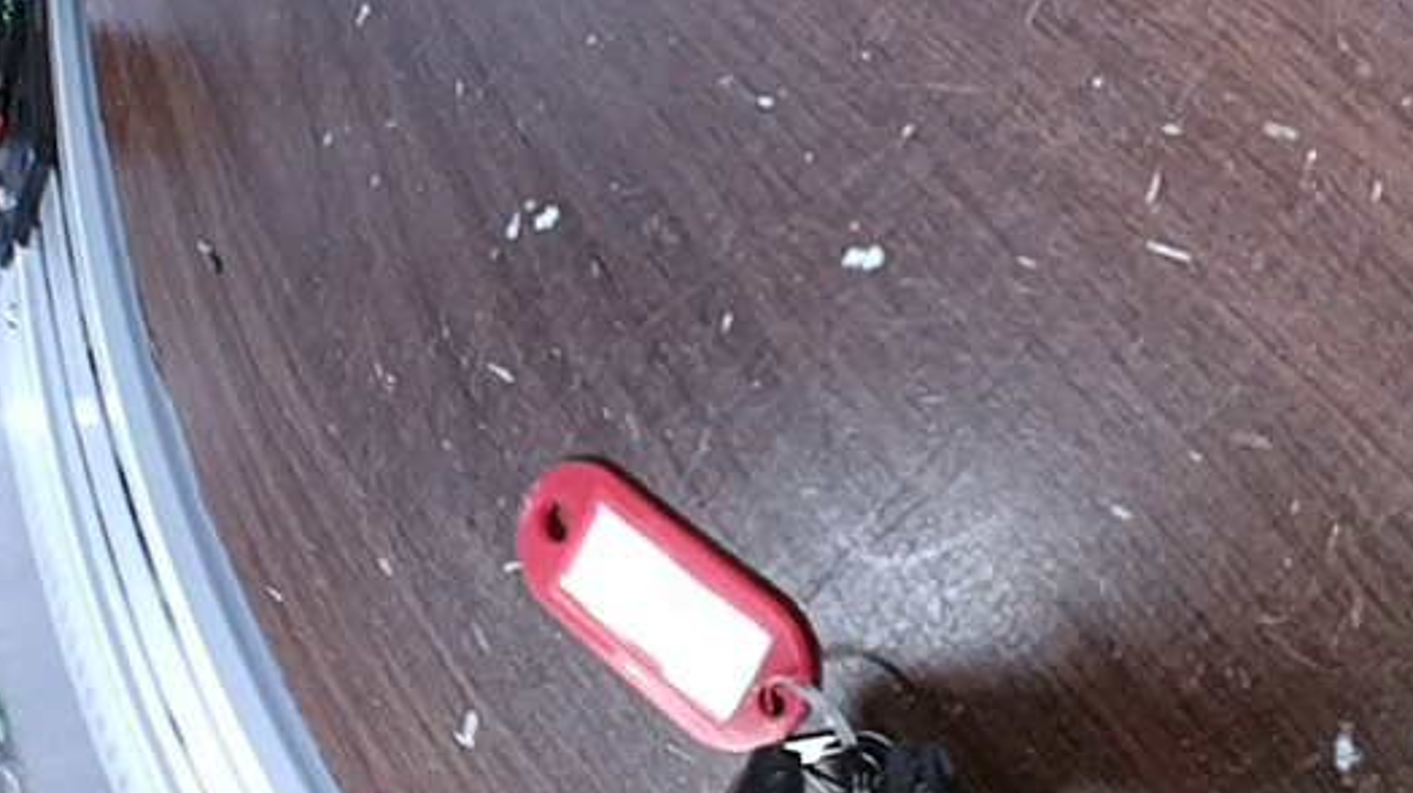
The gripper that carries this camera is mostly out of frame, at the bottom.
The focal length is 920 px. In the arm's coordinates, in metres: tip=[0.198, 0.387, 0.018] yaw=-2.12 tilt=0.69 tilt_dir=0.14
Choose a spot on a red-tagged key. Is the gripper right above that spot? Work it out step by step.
Red-tagged key: at (678, 616)
Going straight down, the gripper lands at: (846, 783)
Offset right in the image ≈ -0.026 m
Offset up in the image ≈ 0.016 m
Image right, in the arm's axes = (cos(yaw), sin(yaw)) = (cos(-2.12), sin(-2.12)) = (-0.522, -0.853)
Image up, in the arm's axes = (-sin(yaw), cos(yaw)) = (0.853, -0.522)
Move = offset right * image right + offset up * image up = -0.026 * (-0.522, -0.853) + 0.016 * (0.853, -0.522) = (0.027, 0.014) m
Target = tip + move = (0.198, 0.387) + (0.027, 0.014) = (0.225, 0.401) m
Length of the move = sqrt(0.027^2 + 0.014^2) = 0.030 m
Lined up (within 0.02 m)? 0.030 >= 0.02, so no
